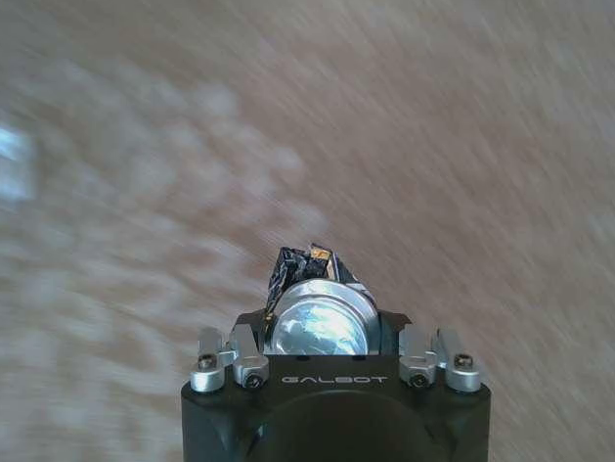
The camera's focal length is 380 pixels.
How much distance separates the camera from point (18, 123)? 35.9 cm
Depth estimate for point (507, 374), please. 28.1 cm
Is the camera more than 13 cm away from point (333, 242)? yes
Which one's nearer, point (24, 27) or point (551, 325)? point (551, 325)
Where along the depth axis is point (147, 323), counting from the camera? 30.1 cm
